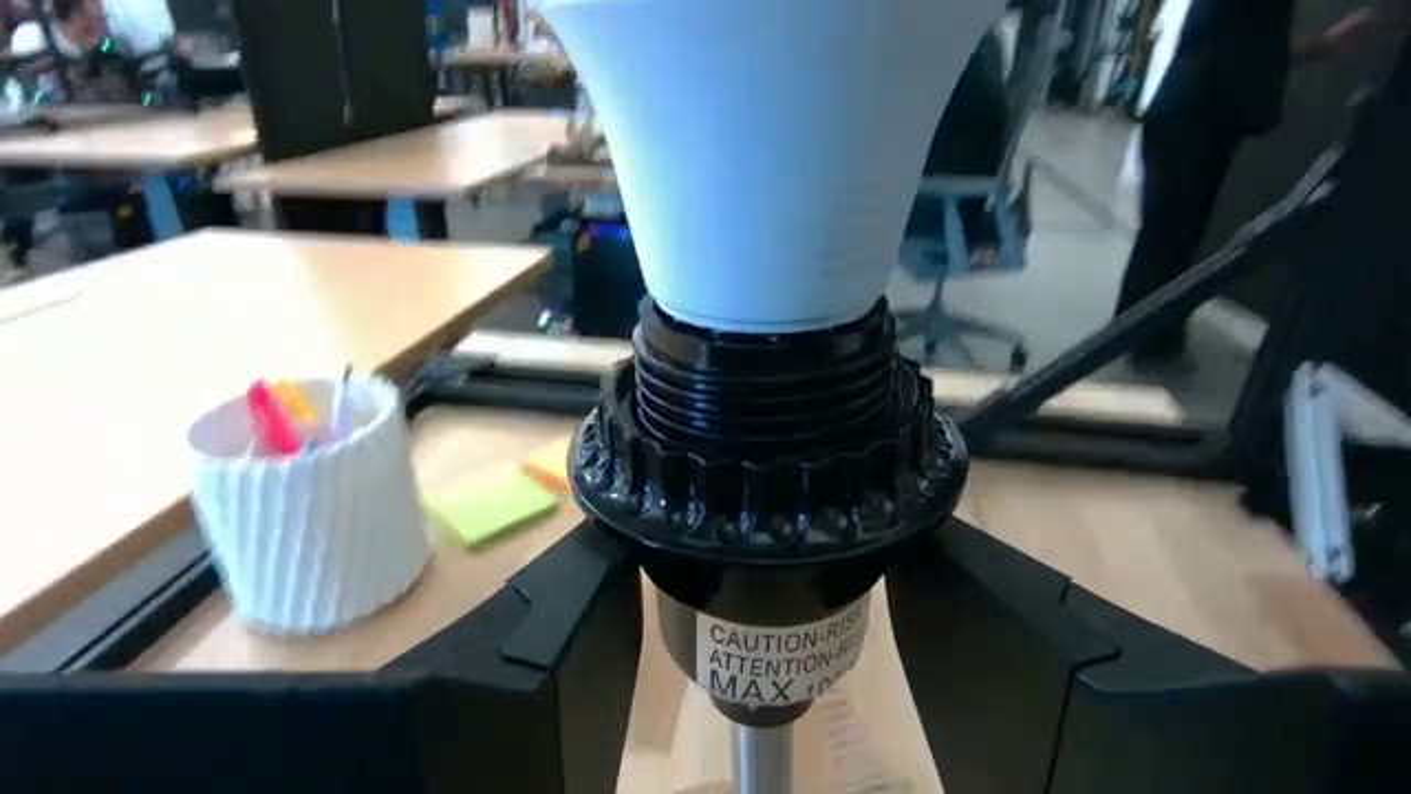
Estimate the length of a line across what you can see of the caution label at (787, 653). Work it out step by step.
Real span ~ 2.4 cm
Endpoints: (697, 664), (861, 645)
Span in pixels = sqrt((861 - 697)**2 + (664 - 645)**2) = 165 px
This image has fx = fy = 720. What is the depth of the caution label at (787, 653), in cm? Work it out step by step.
Depth = focal length * real span / span in pixels = 720 * 2.4 / 165 = 10.5 cm
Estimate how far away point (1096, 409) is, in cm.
66.6
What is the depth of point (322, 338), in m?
0.909
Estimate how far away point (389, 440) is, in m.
0.424
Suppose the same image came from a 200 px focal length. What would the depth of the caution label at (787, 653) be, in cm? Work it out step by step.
Depth = focal length * real span / span in pixels = 200 * 2.4 / 165 = 2.9 cm
